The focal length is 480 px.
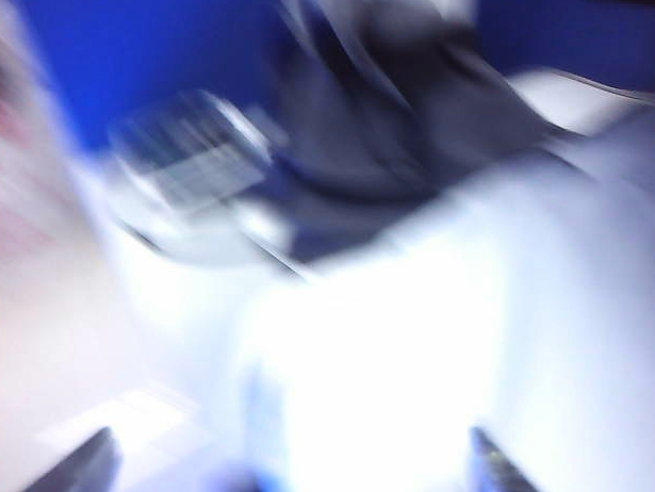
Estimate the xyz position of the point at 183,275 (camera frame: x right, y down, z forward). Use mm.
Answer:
(-133, 27, 451)

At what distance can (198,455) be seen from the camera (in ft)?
1.06

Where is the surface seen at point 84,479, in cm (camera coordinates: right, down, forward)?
(-4.1, 4.0, 8.3)

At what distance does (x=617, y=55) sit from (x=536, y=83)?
0.299 ft

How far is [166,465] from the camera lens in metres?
0.32

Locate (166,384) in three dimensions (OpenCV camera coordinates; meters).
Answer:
(-0.120, 0.103, 0.365)

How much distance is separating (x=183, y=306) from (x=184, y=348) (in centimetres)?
4.6

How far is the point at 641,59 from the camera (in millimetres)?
538

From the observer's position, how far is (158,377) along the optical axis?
37.0 centimetres

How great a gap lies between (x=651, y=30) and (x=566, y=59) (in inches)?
4.37

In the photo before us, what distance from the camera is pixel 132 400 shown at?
35.8cm

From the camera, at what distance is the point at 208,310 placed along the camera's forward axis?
41.5cm

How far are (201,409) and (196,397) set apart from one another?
0.01m

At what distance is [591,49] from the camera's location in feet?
1.92

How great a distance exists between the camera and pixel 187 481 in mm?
310

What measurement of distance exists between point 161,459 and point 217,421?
4.1 centimetres

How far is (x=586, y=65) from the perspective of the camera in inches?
23.67
